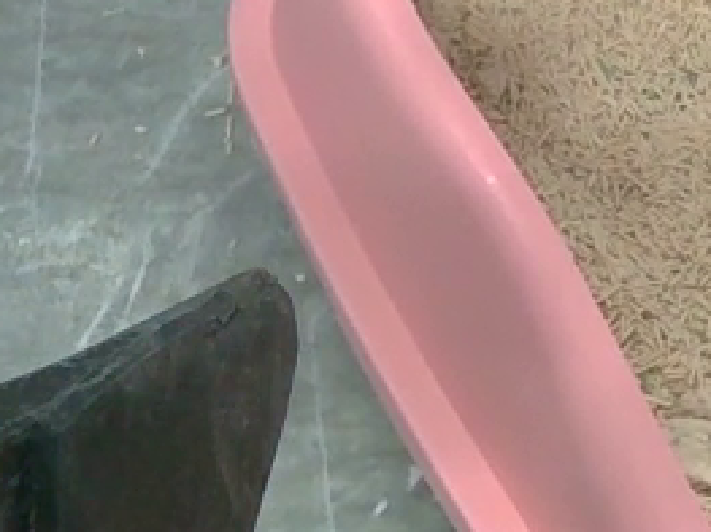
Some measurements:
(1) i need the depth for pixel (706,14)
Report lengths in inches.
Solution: It's about 15.5 inches away.
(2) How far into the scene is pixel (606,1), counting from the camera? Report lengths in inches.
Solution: That's 15.5 inches.
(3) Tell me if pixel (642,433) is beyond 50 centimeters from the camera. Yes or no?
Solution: No
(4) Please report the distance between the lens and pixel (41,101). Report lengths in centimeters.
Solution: Depth: 40.3 centimeters.
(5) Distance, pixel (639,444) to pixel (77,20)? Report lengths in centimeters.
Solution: Estimated: 24.9 centimeters.
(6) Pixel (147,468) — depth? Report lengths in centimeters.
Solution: The depth is 11.7 centimeters.
